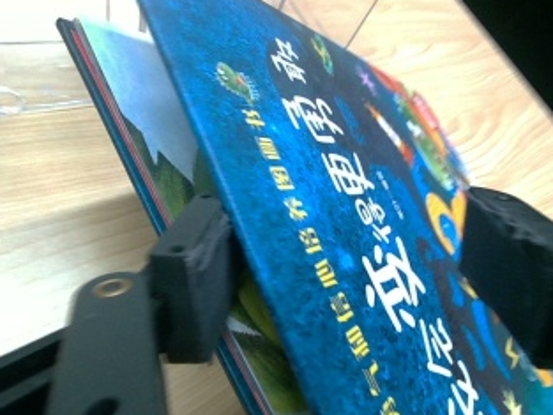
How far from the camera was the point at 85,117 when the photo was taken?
0.724 ft

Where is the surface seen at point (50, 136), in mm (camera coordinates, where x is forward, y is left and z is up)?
(208, 115, 36)

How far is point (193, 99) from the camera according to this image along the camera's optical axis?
0.10 metres

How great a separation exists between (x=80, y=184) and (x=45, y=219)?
24mm

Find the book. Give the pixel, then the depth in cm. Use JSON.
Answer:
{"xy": [294, 110], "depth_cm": 15.9}

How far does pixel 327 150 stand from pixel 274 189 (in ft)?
0.20

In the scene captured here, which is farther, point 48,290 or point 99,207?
point 99,207

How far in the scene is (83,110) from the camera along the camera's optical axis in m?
0.22

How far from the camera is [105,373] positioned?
54mm

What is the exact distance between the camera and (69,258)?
184 millimetres

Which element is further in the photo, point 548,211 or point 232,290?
point 548,211

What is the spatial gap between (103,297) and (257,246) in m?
0.03

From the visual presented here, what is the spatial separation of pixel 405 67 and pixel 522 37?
1.154 ft

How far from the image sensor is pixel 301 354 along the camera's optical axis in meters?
0.08

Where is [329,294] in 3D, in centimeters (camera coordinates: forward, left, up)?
(10.3, -1.5, -2.3)

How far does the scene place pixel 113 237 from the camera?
196 mm

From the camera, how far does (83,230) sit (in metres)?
0.19

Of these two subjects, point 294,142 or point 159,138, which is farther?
point 294,142
